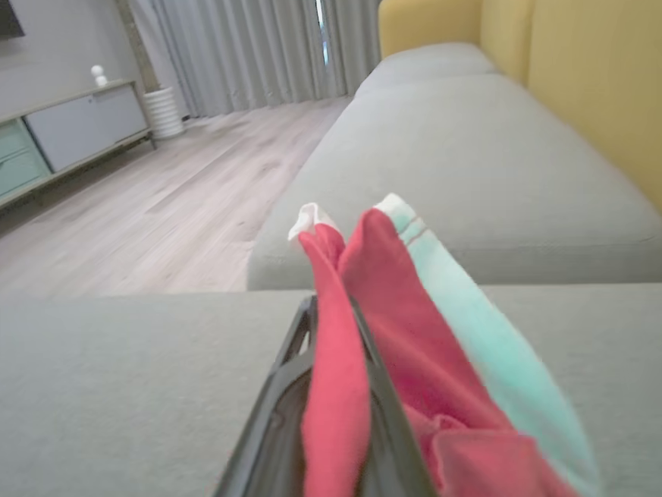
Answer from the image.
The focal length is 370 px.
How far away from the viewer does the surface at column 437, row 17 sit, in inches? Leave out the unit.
91.2

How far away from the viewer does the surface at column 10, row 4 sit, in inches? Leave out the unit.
85.1

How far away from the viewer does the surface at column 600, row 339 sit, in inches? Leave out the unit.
10.0

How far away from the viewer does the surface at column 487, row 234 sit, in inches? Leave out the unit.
17.9

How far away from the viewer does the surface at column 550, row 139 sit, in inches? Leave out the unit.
25.8

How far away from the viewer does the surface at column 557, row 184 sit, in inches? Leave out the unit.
20.1

